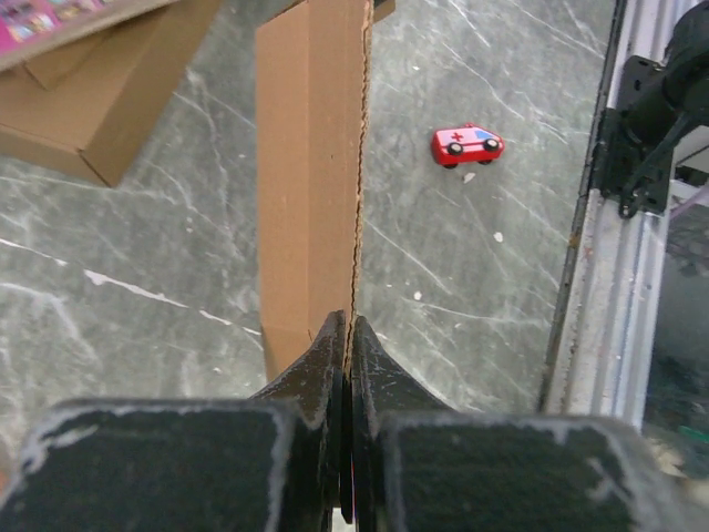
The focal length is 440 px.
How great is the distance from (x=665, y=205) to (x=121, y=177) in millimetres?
563

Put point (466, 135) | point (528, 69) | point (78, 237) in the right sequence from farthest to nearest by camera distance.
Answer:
point (528, 69) > point (466, 135) > point (78, 237)

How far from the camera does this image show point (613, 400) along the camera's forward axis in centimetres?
40.0

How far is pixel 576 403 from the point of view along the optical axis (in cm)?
39.6

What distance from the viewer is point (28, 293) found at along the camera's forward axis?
0.39m

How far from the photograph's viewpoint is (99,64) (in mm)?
388

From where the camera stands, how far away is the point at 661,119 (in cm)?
43.6

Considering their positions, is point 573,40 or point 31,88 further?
point 573,40

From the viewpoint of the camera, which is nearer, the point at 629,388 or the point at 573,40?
the point at 629,388

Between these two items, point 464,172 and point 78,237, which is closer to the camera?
point 78,237

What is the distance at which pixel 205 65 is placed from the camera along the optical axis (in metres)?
0.47

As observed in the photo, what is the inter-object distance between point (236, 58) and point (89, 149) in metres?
0.20

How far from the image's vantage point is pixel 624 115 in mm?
483

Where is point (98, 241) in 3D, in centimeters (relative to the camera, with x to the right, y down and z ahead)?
(-23.9, -2.6, 40.4)

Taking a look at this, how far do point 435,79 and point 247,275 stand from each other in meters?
0.31

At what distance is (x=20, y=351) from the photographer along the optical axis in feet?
1.21

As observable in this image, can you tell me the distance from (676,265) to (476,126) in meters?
0.25

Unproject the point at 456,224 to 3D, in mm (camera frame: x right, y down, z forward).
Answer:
(105, -45, 440)

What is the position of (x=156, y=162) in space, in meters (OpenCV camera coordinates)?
(-0.197, -0.107, 0.432)

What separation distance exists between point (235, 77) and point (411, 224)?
251 millimetres

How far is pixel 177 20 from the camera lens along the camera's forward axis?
0.43 m

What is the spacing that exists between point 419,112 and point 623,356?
1.060ft

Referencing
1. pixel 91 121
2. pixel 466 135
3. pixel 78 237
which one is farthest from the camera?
pixel 466 135
